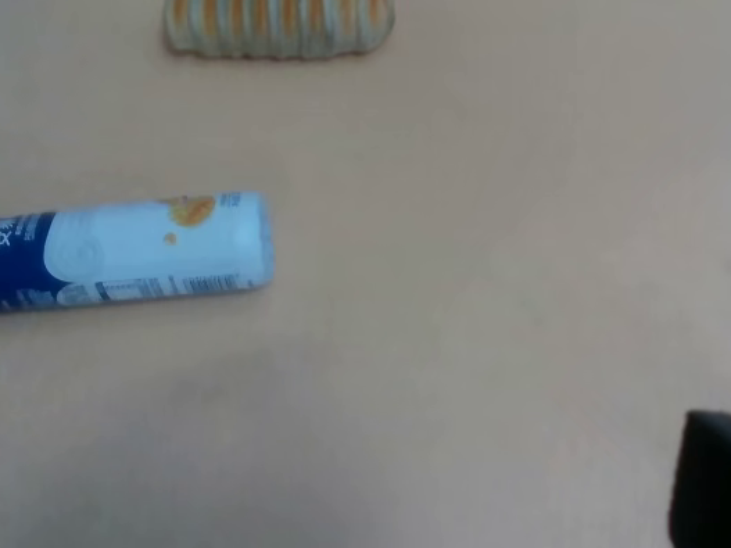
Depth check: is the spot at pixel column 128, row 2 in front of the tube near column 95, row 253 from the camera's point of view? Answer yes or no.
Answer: No.
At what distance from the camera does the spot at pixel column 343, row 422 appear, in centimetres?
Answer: The depth is 39.6cm.
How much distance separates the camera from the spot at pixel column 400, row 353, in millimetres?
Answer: Roughly 416mm from the viewpoint.
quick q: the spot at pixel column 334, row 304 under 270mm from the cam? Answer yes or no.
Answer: No.
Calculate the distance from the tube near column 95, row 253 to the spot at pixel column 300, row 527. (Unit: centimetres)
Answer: Estimated: 16.1cm.
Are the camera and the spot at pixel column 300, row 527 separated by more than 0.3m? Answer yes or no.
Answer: Yes.
